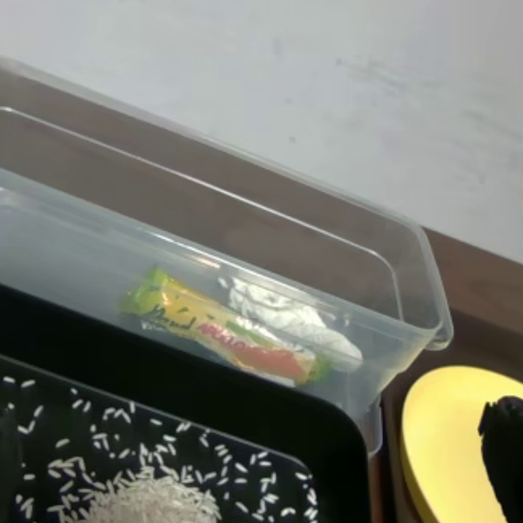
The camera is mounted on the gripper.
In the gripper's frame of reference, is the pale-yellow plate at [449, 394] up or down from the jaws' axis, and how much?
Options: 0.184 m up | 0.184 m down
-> 0.184 m down
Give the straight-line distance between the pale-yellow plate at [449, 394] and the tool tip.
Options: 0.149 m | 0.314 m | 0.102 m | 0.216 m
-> 0.314 m
